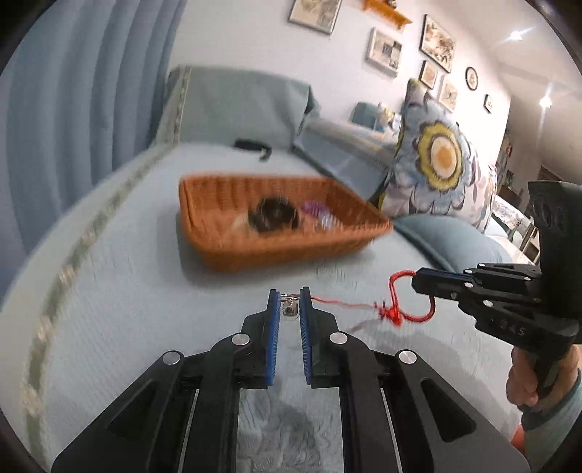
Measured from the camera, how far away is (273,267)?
271 millimetres

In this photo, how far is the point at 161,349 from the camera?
148 mm

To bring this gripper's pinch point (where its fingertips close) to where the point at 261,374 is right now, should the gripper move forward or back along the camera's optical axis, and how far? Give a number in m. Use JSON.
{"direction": "back", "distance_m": 0.066}

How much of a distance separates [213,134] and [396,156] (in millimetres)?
883

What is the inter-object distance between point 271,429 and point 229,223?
265 mm

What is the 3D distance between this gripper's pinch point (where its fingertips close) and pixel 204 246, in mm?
97

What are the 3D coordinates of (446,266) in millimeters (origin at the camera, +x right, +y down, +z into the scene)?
(321, 52, 378)

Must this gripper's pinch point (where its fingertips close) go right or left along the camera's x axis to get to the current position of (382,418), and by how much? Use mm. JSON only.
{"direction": "right", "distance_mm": 25}

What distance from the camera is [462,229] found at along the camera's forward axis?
1.404ft

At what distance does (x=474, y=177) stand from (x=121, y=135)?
1.182m

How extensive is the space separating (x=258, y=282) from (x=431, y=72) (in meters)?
2.144

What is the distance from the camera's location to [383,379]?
6.3 cm

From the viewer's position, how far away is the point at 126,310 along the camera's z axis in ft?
0.541

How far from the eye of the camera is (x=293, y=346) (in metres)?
0.184

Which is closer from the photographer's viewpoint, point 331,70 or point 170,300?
point 170,300

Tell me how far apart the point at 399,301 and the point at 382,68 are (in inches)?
66.18

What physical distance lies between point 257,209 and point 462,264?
41.3 centimetres

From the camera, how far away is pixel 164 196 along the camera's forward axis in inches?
14.78

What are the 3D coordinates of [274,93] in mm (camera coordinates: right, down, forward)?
(-84, -787, 1008)

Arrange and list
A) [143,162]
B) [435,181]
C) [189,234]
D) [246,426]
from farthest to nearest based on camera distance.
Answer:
[143,162] > [435,181] > [189,234] > [246,426]

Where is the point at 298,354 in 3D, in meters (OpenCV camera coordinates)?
(0.007, 0.100, 0.179)

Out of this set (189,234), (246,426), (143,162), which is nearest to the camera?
(246,426)

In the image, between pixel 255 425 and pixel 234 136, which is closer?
pixel 255 425

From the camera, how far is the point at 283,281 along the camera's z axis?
0.255 m

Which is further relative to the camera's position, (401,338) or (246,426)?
(401,338)

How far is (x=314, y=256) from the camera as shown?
0.291 metres

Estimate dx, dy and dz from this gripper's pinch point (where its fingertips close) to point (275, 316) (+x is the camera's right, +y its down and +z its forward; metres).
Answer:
(-0.007, -0.002, -0.036)
